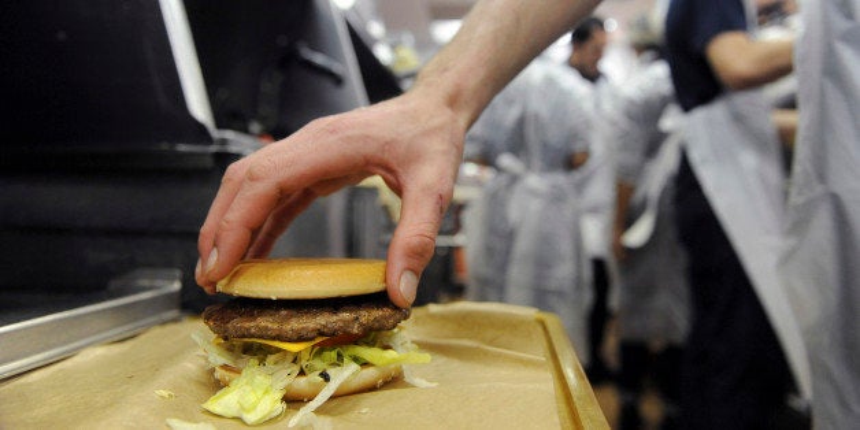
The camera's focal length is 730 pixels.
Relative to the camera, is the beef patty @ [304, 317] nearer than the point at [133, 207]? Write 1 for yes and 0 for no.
1
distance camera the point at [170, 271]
About 50.6 cm.
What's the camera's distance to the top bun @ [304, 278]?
About 39.2 cm.
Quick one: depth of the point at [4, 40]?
About 48.0 cm.
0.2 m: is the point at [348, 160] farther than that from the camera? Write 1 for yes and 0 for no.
1
